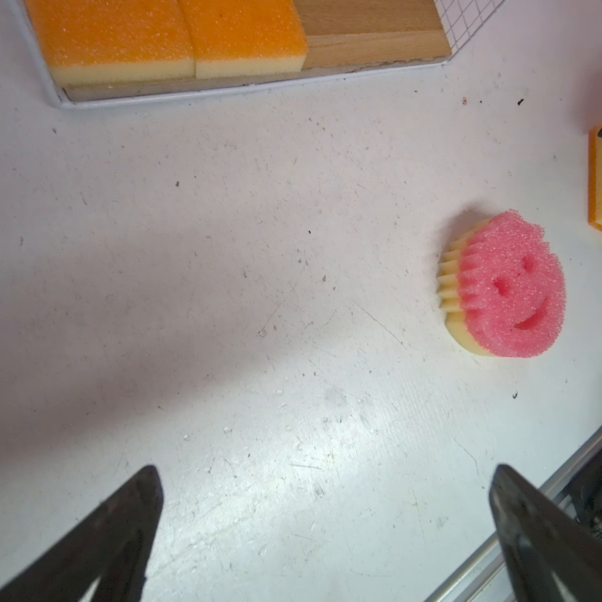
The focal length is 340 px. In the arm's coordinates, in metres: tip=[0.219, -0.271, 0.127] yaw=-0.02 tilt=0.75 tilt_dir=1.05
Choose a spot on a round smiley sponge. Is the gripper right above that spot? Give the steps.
Round smiley sponge: pixel (500, 272)
Spot straight below the gripper: (241, 421)
Offset right in the picture ≈ 0.179 m
Offset up in the picture ≈ 0.093 m
Picture right, in the arm's axes = (cos(yaw), sin(yaw)) = (cos(-0.02), sin(-0.02)) = (1.000, -0.020)
Picture up, in the arm's axes = (-sin(yaw), cos(yaw)) = (0.020, 1.000)
Move = offset right × picture right + offset up × picture up = 0.179 × (1.000, -0.020) + 0.093 × (0.020, 1.000) = (0.181, 0.089) m
New position = tip + move = (0.219, -0.271) + (0.181, 0.089) = (0.400, -0.182) m
Length of the move = √(0.181² + 0.089²) = 0.202 m
Lined up (within 0.02 m)? 0.202 ≥ 0.02, so no
